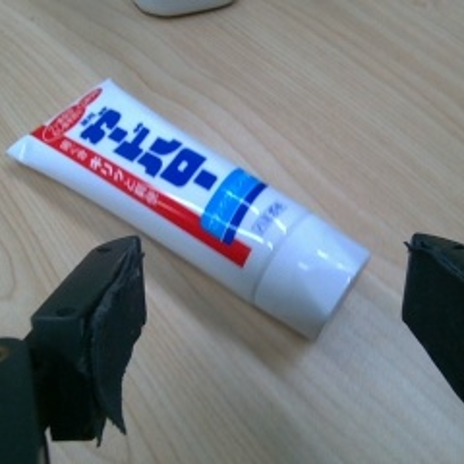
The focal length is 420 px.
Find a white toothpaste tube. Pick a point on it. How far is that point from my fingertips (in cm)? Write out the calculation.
Where the fingertips would meet: pixel (272, 256), depth ~ 11.2 cm
White toothpaste tube: pixel (107, 149), depth ~ 16.8 cm
Ahead = object depth - fingertip depth = 16.8 - 11.2 = 5.6 cm
Right of the fingertips ~ -6.2 cm
Down from the fingertips ~ -3.9 cm
Total distance = sqrt(ahead**2 + right**2 + down**2) = sqrt(5.6**2 + (-6.2)**2 + (-3.9)**2) = 9.2 cm
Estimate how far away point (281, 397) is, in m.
0.151
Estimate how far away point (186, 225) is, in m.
0.148
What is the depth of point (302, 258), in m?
0.136
